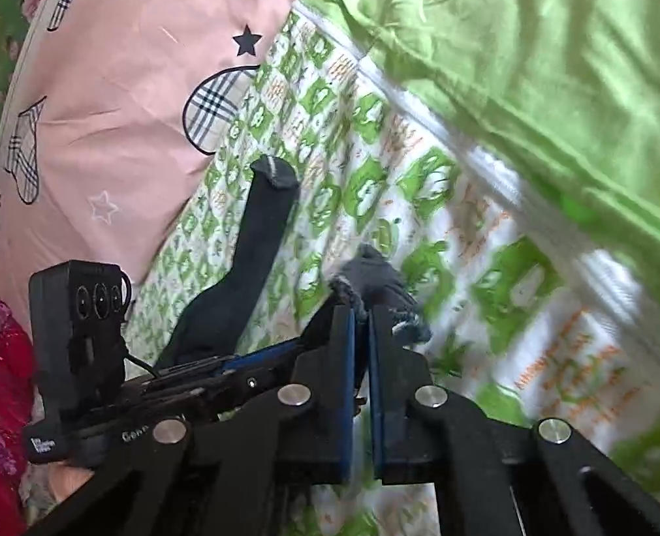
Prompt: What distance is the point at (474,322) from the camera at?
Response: It's roughly 14.8 centimetres from the lens.

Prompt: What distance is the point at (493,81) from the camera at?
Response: It's roughly 18.6 centimetres from the lens.

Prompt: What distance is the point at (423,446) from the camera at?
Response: It's roughly 7.3 centimetres from the lens.

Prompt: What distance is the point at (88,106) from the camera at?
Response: It's roughly 49.4 centimetres from the lens.

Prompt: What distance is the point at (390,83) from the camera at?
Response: It's roughly 26.7 centimetres from the lens.

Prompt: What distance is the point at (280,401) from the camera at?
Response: It's roughly 8.2 centimetres from the lens.

